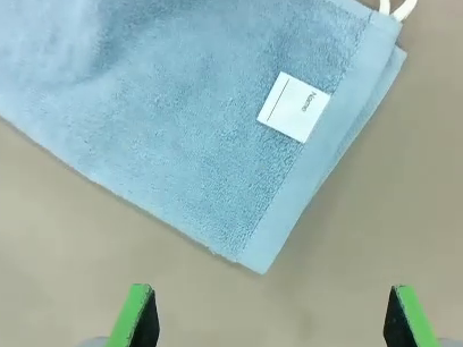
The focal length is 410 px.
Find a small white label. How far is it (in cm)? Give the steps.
Location: (294, 103)
Edge pixels: (268, 95), (317, 119)
Apparent size = √((317 - 268)² + (119 - 95)²) = 55 px
Actual size ≈ 3.2 cm
Depth = focal length × actual size / apparent size = 410 × 3.2 / 55 = 23.9 cm
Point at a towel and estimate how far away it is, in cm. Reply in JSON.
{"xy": [203, 79], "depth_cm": 23.2}
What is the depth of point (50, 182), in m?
0.25
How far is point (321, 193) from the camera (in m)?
0.25
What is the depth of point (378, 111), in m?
0.24
